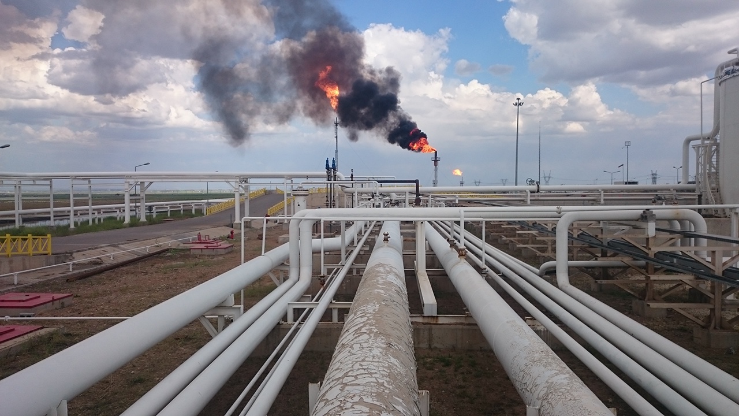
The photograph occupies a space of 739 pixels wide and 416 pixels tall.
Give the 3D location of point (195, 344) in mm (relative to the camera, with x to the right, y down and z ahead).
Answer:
(-3196, 2496, 8305)

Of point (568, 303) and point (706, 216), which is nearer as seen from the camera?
point (568, 303)

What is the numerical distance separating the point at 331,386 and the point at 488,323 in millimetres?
2389

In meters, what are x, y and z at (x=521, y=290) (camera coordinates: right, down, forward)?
(3.89, 2.11, 11.61)

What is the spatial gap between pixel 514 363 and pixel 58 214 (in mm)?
49250

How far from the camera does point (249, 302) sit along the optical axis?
35.8 ft

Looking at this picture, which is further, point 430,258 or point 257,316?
point 430,258

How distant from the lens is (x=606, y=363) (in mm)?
6781

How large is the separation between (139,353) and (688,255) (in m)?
8.20

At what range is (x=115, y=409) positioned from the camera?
5926 millimetres

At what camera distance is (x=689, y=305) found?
25.2ft

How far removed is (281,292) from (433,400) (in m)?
2.60

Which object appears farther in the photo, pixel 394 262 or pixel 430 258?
pixel 430 258

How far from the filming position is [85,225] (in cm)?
2870

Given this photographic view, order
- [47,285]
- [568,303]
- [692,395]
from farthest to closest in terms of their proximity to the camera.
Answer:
[47,285], [568,303], [692,395]

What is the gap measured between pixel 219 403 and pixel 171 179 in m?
26.5

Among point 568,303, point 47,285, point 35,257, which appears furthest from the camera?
point 35,257

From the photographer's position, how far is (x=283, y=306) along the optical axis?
20.0 ft

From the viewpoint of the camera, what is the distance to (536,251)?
13953 mm

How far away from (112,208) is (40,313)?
32.4 m

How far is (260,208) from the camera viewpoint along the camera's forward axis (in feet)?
130

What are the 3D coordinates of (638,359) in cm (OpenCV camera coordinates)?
(234, 132, 394)

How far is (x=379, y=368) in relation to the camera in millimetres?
2533
